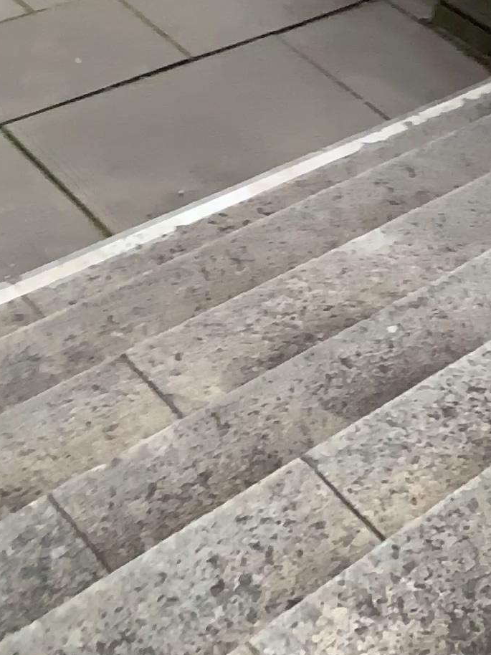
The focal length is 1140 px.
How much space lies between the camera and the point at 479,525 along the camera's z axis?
2.08m

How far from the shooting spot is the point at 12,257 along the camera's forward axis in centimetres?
371

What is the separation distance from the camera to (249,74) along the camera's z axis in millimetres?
4597

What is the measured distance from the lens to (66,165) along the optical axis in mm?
4075

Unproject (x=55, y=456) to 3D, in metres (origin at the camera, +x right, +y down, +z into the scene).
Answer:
(-0.42, 0.29, 2.63)

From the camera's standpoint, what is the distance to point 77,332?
10.3 ft

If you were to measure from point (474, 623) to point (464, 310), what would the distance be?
115 centimetres

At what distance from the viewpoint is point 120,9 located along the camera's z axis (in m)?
4.82

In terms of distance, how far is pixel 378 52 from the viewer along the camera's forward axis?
4802 mm

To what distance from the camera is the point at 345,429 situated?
8.15ft

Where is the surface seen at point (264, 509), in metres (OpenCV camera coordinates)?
(0.04, 0.35, 2.24)

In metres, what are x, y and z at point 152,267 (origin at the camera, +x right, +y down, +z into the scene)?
(-0.28, -0.18, 3.46)

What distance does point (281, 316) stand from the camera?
9.97 ft
